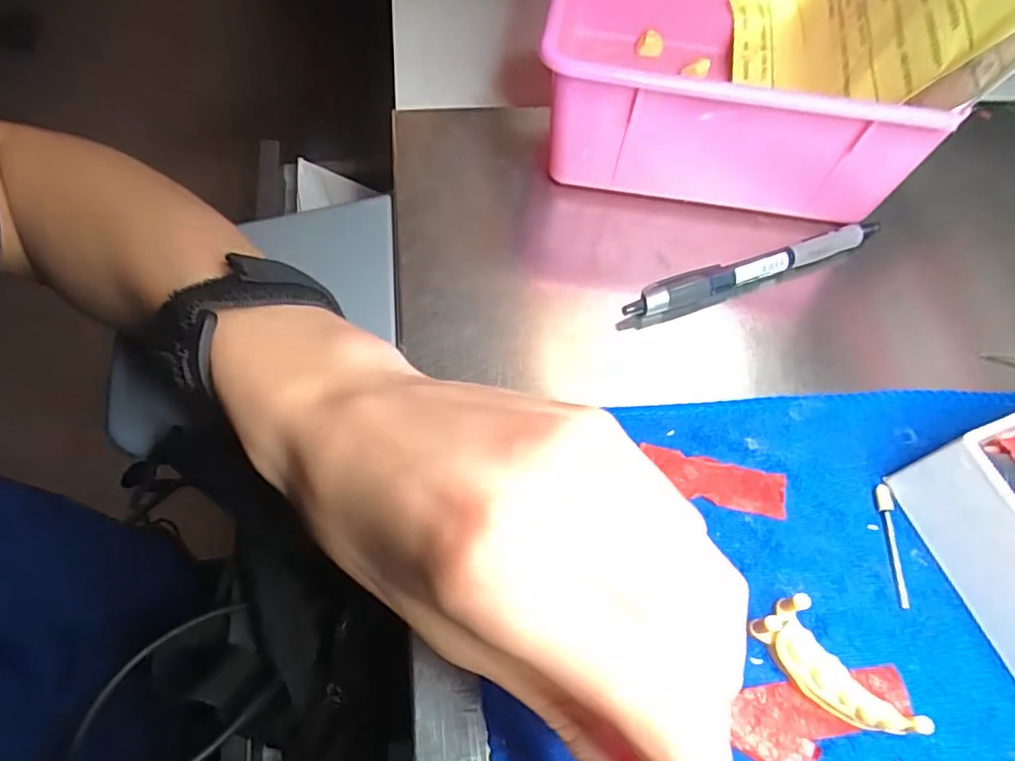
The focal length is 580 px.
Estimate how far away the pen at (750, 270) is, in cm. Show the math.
Edges: (621, 310), (866, 238)
Physical span parallel to the image plane ≈ 11.9 cm
Span in the image = √((866 − 621)² + (310 − 238)²) = 255 px
Distance from the camera = focal length × physical span ÷ span in the image = 580 × 11.9 ÷ 255 = 27.1 cm
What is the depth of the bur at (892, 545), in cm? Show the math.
Edges: (879, 482), (909, 608)
Physical span parallel to the image plane ≈ 5.0 cm
Span in the image = √((909 − 879)² + (608 − 482)²) = 130 px
Distance from the camera = focal length × physical span ÷ span in the image = 580 × 5.0 ÷ 130 = 22.3 cm
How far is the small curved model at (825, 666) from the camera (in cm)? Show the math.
Edges: (776, 601), (908, 734)
Physical span parallel to the image plane ≈ 6.4 cm
Span in the image = √((908 − 776)² + (734 − 601)²) = 187 px
Distance from the camera = focal length × physical span ÷ span in the image = 580 × 6.4 ÷ 187 = 19.9 cm
